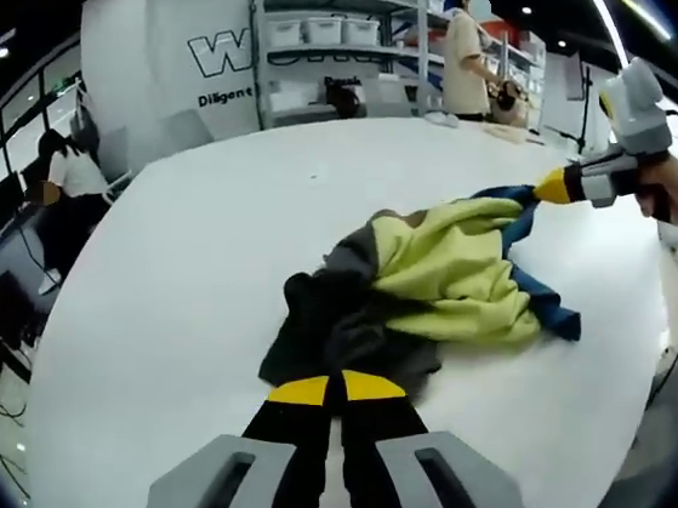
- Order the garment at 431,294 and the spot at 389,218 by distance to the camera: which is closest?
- the garment at 431,294
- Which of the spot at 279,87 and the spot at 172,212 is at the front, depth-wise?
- the spot at 172,212
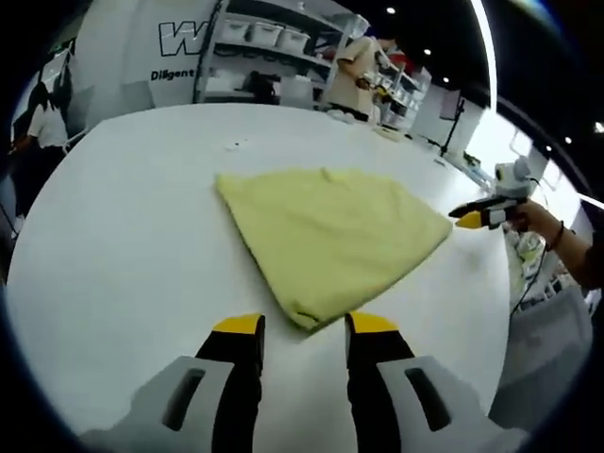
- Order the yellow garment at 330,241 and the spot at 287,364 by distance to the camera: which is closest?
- the spot at 287,364
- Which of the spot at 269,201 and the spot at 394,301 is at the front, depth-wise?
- the spot at 394,301
